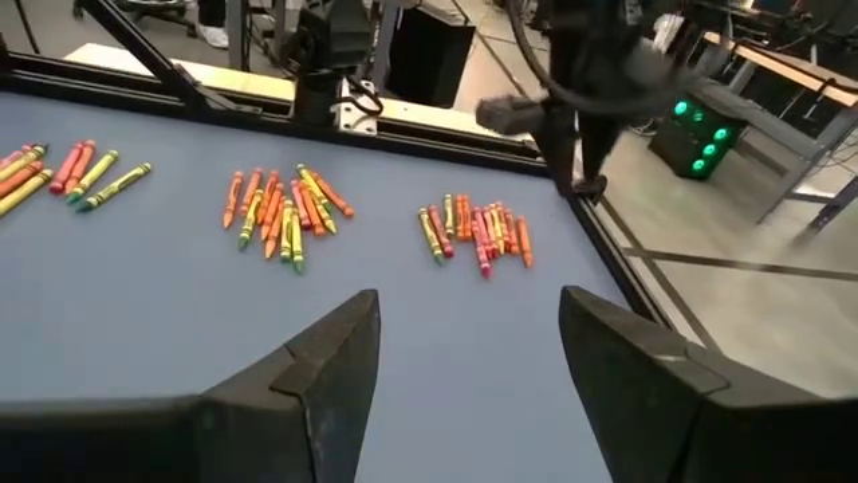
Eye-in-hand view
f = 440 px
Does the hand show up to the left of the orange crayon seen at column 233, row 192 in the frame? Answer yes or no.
no
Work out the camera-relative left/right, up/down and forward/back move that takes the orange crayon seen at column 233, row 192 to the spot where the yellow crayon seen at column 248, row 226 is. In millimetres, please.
right by 29 mm; down by 36 mm; back by 32 mm
